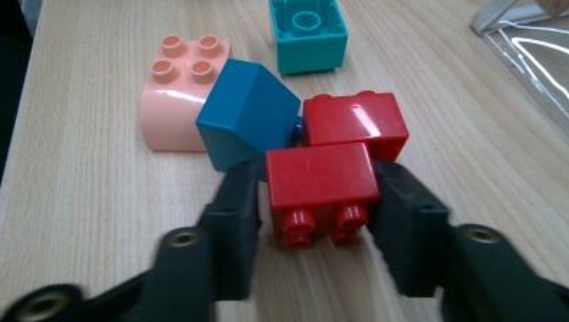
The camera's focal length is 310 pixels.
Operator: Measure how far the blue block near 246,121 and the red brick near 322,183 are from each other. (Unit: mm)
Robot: 34 millimeters
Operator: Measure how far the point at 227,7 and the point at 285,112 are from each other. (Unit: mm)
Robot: 103 millimeters
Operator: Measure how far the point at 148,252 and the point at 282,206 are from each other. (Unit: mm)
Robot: 62 millimeters
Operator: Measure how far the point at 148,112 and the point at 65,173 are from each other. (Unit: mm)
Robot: 45 millimeters
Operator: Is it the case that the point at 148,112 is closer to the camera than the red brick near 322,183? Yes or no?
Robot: no
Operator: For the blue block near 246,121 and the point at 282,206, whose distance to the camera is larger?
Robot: the blue block near 246,121
